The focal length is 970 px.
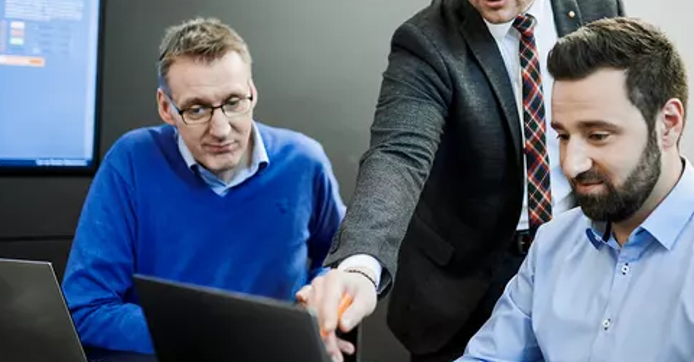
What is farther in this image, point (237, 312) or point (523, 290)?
point (523, 290)

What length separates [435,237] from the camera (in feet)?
7.07

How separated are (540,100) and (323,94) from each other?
4.29ft

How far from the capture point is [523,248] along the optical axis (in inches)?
81.8

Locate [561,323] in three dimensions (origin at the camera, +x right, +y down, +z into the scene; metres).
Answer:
(0.38, 0.25, 1.69)

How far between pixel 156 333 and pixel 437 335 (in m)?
0.93

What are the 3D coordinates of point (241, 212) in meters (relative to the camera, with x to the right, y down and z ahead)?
(-0.27, 0.08, 2.54)

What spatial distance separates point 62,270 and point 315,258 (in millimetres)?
790

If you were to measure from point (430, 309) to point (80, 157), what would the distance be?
3.94ft

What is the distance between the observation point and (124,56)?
2940mm

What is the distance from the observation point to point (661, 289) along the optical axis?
61.8 inches

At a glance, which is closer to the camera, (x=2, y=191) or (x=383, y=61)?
(x=2, y=191)

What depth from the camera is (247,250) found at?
99.7 inches

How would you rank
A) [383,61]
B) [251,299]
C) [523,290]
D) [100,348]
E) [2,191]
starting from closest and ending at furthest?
1. [251,299]
2. [523,290]
3. [100,348]
4. [2,191]
5. [383,61]

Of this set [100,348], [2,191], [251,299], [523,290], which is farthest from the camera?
[2,191]

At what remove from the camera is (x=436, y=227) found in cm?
218

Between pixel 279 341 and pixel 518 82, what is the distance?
3.81 feet

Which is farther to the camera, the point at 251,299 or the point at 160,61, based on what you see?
the point at 160,61

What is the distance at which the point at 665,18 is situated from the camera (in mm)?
3330

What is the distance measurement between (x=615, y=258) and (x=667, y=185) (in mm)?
159

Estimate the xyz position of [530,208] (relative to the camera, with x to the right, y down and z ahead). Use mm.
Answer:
(391, 59, 2051)

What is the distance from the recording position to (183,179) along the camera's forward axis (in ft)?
8.32

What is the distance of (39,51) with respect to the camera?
2747mm
